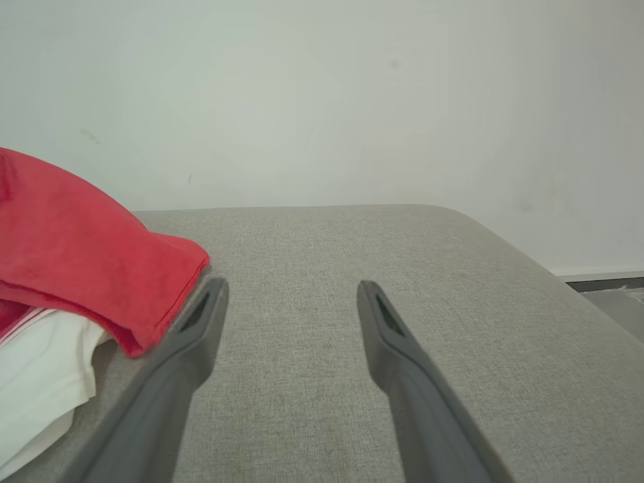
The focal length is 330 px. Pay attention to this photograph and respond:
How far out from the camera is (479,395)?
8.49 inches

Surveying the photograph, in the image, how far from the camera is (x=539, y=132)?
2.308 feet

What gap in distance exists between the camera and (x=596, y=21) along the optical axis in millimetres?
610

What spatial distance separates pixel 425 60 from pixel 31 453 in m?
0.693

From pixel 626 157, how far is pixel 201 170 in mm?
939

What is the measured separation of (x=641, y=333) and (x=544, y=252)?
29.8 cm

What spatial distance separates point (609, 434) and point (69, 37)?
0.753 m

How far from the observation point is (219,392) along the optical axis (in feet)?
0.639

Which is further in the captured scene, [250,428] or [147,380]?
[250,428]

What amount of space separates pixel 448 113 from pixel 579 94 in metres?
0.282

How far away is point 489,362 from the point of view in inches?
9.42

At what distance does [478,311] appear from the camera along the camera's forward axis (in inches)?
11.27

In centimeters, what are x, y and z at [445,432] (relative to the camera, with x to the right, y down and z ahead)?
(2.3, 3.5, 6.2)

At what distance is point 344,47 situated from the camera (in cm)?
55.2

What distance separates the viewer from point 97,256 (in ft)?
0.724

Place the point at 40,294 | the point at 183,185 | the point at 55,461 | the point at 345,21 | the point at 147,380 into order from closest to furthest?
1. the point at 147,380
2. the point at 55,461
3. the point at 40,294
4. the point at 345,21
5. the point at 183,185

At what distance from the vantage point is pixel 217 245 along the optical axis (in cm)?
33.7

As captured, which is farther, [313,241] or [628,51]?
[628,51]

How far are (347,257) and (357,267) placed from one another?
0.020 metres

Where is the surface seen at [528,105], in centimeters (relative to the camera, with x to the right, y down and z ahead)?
(40.5, -26.7, 67.1)

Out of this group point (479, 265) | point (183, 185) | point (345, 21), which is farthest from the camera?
point (183, 185)

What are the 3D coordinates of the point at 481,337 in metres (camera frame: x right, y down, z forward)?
(0.120, 0.073, 0.261)

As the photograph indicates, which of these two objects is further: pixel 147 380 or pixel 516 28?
pixel 516 28
